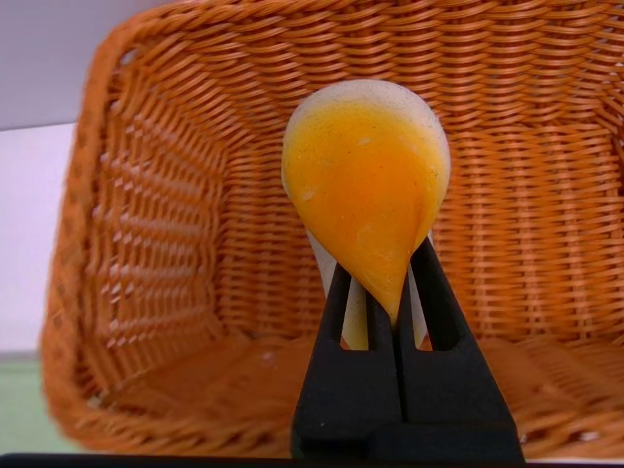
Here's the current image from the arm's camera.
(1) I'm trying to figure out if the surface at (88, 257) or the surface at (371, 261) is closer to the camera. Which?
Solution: The surface at (371, 261) is closest.
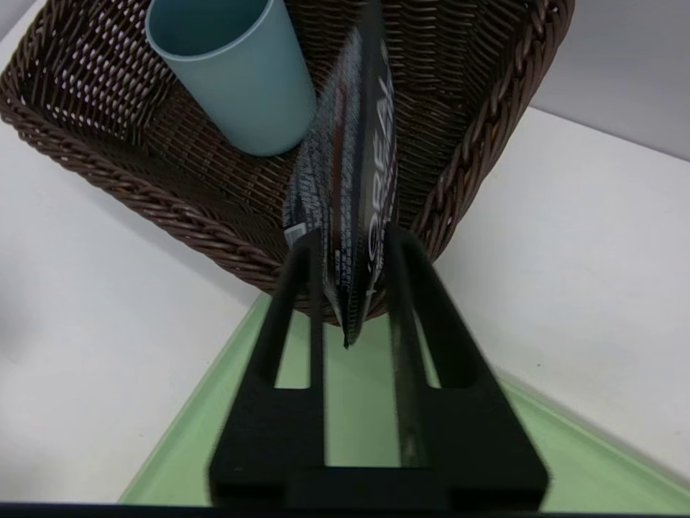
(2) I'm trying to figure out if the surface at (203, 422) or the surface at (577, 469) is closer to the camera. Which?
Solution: The surface at (577, 469) is closest.
